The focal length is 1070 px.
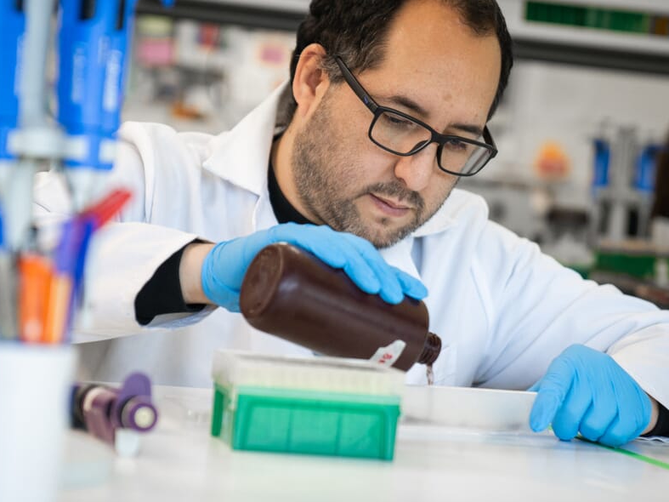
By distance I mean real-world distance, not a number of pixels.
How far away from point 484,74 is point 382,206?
285mm

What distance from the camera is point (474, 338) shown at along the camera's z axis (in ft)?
6.53

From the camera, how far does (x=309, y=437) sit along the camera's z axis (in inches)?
40.2

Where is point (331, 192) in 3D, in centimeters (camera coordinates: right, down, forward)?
(-1, -10, 189)

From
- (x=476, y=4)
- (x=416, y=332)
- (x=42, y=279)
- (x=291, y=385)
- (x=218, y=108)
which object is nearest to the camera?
(x=42, y=279)

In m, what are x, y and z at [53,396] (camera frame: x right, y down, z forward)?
(-0.18, 0.09, 0.67)

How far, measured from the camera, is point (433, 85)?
1747 millimetres

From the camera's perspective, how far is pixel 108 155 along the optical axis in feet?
2.52

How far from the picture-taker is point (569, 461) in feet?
3.79

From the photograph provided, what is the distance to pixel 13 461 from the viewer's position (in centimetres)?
66

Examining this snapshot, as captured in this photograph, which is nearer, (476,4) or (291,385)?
(291,385)

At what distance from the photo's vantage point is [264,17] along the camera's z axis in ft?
9.86

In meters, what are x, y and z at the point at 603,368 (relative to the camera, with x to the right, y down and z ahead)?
(0.35, 0.15, 1.40)

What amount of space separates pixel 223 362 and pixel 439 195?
0.90 metres

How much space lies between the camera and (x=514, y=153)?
6.34 metres

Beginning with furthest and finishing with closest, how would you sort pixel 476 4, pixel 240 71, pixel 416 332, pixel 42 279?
pixel 240 71
pixel 476 4
pixel 416 332
pixel 42 279

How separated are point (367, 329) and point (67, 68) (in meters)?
0.52

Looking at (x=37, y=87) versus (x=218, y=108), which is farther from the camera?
(x=218, y=108)

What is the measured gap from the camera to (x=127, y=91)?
517cm

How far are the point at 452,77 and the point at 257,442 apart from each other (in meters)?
0.91

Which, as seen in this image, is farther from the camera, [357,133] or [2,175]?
[357,133]

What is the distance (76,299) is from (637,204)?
11.9 ft

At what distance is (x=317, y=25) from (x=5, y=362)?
1483 mm
